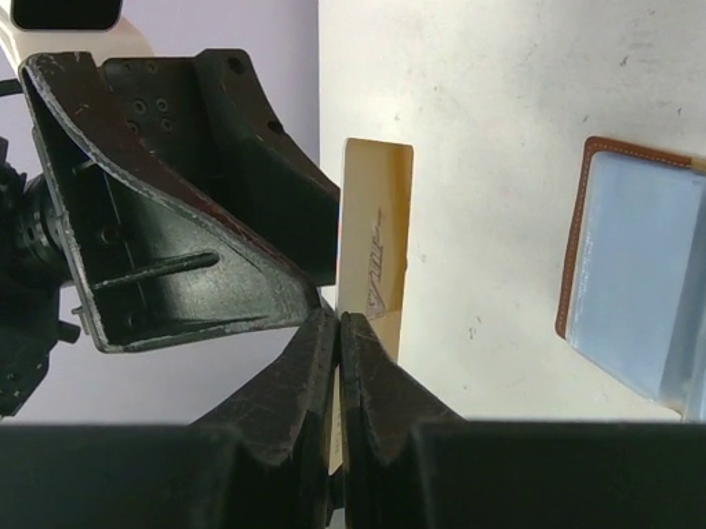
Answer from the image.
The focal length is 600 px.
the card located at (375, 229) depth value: 6.1 inches
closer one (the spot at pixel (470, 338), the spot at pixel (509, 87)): the spot at pixel (509, 87)
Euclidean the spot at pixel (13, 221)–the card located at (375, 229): 7.7 inches
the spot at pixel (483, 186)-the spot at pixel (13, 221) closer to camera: the spot at pixel (13, 221)
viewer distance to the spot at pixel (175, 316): 7.8 inches
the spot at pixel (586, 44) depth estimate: 11.1 inches
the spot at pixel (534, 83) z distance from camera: 12.7 inches
